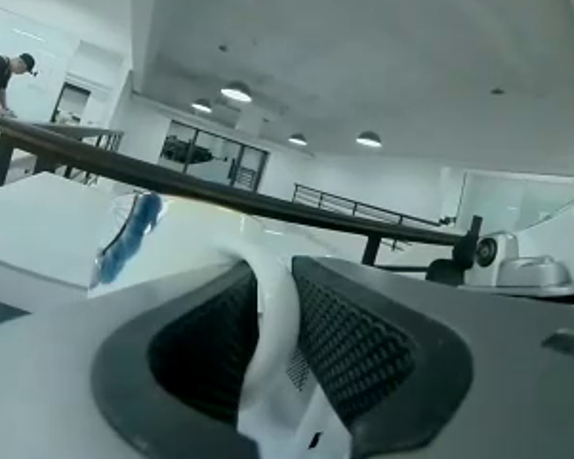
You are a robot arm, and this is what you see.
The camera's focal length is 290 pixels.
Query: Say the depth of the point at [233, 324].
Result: About 10.1 centimetres.
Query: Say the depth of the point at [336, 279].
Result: About 9.9 centimetres.
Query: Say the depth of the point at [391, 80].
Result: About 428.0 centimetres.
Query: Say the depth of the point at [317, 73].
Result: About 451.2 centimetres.
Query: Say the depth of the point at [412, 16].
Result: About 269.6 centimetres.
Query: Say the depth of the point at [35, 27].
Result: About 266.7 centimetres.
